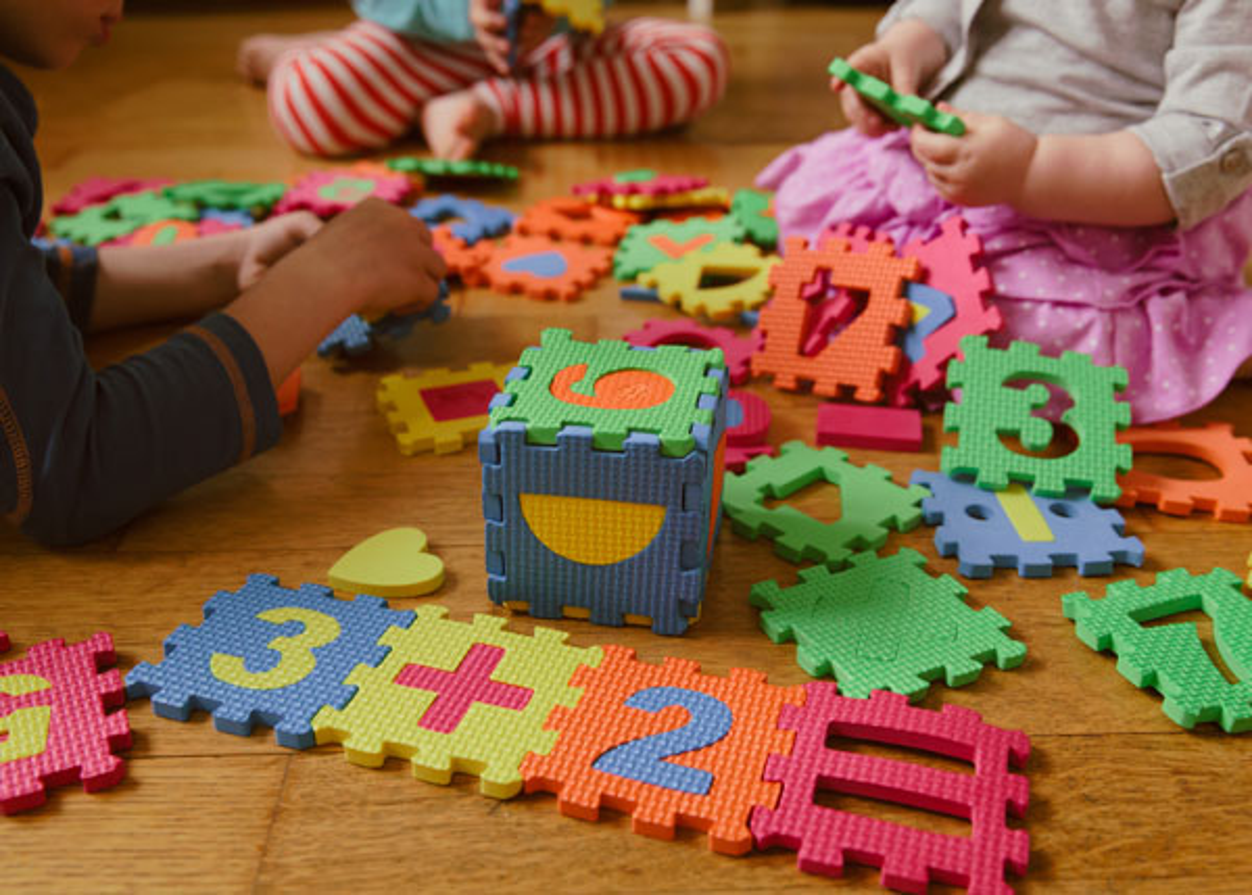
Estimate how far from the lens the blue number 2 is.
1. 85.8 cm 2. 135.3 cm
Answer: 1
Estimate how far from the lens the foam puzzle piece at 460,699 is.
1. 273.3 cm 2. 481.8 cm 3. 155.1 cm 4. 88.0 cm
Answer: 4
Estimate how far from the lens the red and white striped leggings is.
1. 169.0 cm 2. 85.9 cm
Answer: 1
